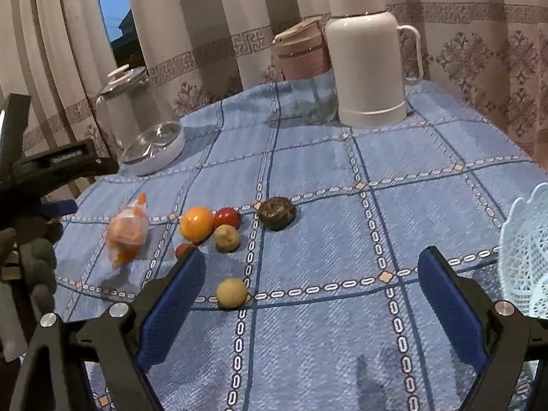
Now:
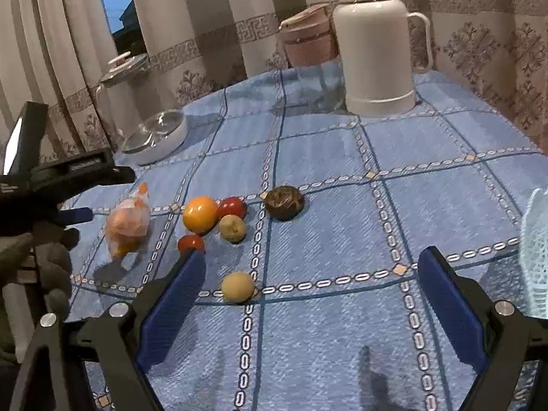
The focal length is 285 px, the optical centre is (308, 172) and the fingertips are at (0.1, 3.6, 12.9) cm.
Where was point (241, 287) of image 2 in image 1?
[235, 294]
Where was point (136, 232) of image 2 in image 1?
[135, 240]
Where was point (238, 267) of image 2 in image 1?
[233, 274]
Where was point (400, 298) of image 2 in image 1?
[385, 303]
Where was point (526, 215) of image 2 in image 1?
[507, 224]
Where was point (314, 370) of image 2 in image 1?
[302, 371]
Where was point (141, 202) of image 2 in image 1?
[141, 211]
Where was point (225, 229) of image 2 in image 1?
[221, 238]
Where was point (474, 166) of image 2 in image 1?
[462, 176]
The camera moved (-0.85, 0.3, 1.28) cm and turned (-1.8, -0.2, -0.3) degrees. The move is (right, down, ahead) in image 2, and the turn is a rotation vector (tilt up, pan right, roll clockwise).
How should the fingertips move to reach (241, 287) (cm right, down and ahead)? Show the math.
Match in image 1: (235, 294)
Lens distortion: too large to triangulate
Depth ≈ 21.3 cm
Right of the camera ≈ -5.4 cm
Down from the camera ≈ 9.3 cm
From the fingertips = (right, down, depth) − fingertips = (-5.4, 9.3, 21.3) − (0.1, 3.6, 12.9) = (-5.5, 5.7, 8.4) cm
Is that point where the fingertips would close? no
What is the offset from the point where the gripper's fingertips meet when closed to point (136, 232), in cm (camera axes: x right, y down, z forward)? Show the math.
Match in image 1: (135, 240)
Lens distortion: too large to triangulate
Depth ≈ 28.3 cm
Right of the camera ≈ -20.1 cm
Down from the camera ≈ 6.9 cm
From the fingertips = (right, down, depth) − fingertips = (-20.1, 6.9, 28.3) − (0.1, 3.6, 12.9) = (-20.2, 3.3, 15.4) cm
Is that point where the fingertips would close? no
